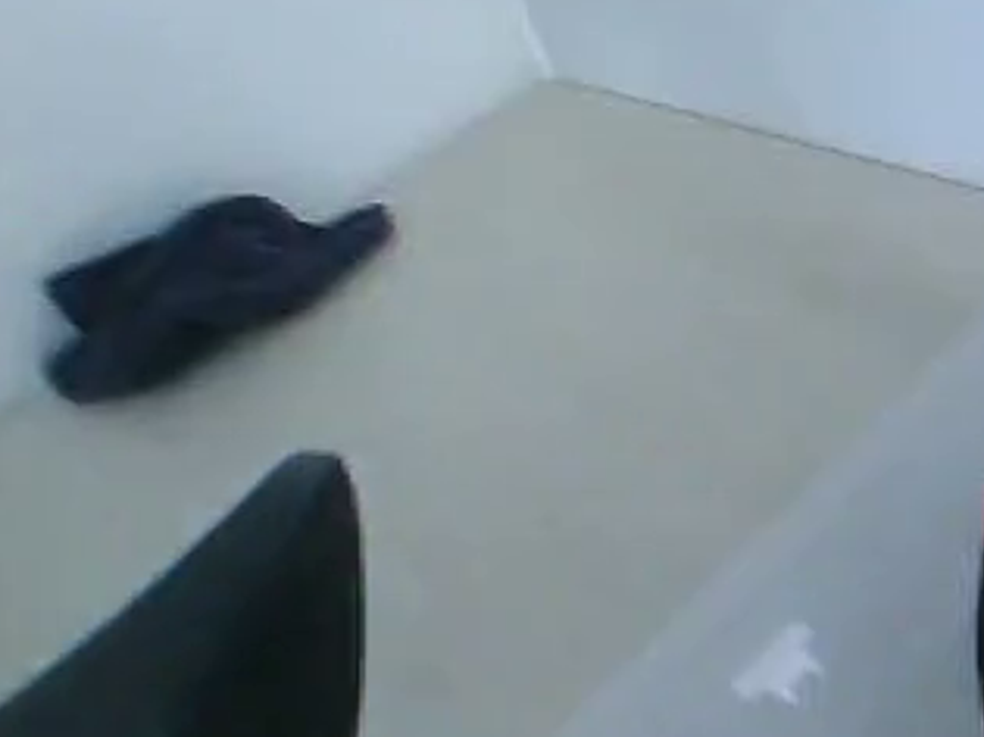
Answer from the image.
<question>Would the NumPy slice img[:, img.shape[1] // 2:] include the dark cloth near [238, 263]?</question>
<answer>No</answer>
<question>Of left or right, which half of the picture contains the dark cloth near [238, 263]?</question>
<answer>Left</answer>
